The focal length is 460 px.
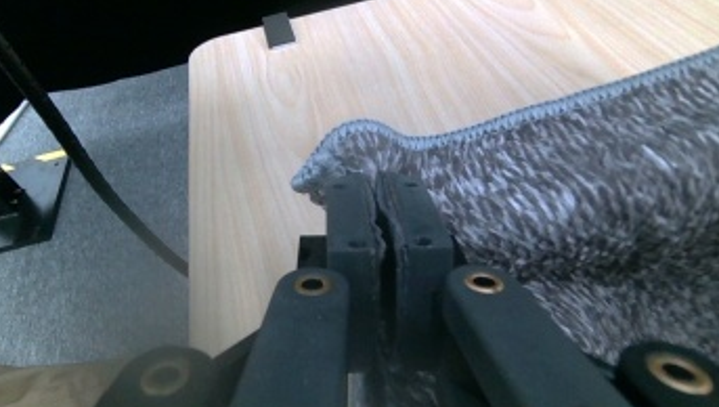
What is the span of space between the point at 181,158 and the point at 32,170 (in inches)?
19.18

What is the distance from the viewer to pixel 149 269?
107.1 cm

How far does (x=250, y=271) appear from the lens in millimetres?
215

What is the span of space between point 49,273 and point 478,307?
51.51 inches

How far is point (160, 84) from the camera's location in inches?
61.31

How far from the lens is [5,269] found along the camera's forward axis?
1117 mm

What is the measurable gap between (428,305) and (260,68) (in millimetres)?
280

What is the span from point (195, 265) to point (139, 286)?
0.946 metres

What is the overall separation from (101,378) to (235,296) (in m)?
0.121

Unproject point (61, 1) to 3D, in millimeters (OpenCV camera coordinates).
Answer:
(-750, -510, 1077)

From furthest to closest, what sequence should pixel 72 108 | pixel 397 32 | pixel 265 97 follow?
pixel 72 108 > pixel 397 32 > pixel 265 97

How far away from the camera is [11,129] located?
1.502m

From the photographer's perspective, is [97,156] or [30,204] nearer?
[30,204]

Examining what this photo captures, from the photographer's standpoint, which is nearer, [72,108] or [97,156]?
[97,156]

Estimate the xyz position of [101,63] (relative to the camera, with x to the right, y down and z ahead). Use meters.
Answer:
(-0.728, -0.394, 1.225)

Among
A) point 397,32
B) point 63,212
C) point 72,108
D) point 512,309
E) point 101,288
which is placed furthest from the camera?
point 72,108

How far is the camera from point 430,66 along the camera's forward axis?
0.299 metres

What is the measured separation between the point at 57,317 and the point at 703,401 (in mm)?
1232

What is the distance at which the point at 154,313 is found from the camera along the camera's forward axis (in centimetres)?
99.6

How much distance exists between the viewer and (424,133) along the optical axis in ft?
0.853

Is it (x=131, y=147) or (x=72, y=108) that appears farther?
(x=72, y=108)

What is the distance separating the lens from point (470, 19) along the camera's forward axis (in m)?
0.330

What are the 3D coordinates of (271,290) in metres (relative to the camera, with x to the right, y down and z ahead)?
(-0.040, 0.039, 0.207)
